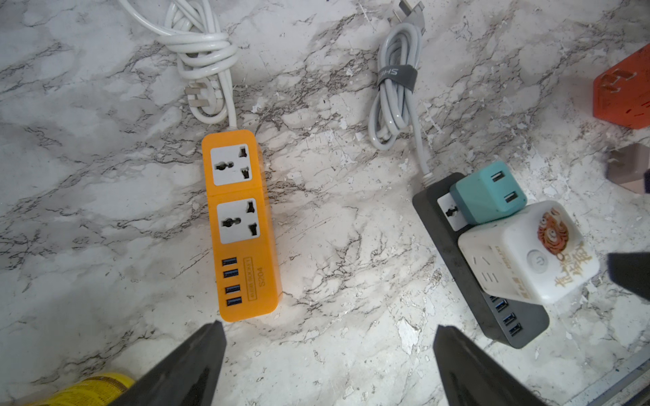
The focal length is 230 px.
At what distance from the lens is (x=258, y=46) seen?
0.911 feet

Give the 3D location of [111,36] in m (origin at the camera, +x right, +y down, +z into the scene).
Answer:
(-0.252, -0.186, 0.265)

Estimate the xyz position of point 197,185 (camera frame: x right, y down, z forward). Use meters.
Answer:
(-0.137, -0.020, 0.239)

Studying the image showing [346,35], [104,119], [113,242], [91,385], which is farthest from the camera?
[346,35]

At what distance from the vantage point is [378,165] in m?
0.260

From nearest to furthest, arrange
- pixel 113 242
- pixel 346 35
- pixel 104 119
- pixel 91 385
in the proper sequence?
pixel 91 385 → pixel 113 242 → pixel 104 119 → pixel 346 35

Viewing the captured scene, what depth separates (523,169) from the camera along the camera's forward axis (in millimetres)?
275

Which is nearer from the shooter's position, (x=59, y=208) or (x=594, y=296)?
(x=59, y=208)

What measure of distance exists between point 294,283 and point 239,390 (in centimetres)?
9.9

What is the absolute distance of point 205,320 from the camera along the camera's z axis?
215 millimetres

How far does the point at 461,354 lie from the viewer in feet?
0.249

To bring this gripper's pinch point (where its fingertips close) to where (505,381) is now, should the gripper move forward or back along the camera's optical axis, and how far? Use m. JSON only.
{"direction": "back", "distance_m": 0.032}

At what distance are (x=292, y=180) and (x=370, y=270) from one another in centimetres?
12.2

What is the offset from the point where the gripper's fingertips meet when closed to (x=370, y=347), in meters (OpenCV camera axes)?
(0.042, 0.079, 0.128)

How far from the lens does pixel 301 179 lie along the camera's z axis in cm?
25.0

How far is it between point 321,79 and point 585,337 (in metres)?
0.397

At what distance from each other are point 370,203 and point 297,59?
189 mm

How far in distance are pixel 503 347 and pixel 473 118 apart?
0.243 meters

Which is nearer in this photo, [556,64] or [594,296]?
[594,296]

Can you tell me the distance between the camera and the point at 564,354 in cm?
23.7

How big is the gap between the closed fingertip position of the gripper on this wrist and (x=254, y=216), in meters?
0.130

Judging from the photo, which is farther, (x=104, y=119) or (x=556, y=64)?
(x=556, y=64)

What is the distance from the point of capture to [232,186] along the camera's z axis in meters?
0.205

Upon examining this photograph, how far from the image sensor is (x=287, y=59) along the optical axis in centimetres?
27.7

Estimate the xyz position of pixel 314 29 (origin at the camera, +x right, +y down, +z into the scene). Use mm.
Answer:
(-17, -210, 289)

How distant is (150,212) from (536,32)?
20.98 inches

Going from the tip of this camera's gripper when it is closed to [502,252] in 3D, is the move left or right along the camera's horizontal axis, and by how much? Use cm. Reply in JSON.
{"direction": "right", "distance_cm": 12.2}
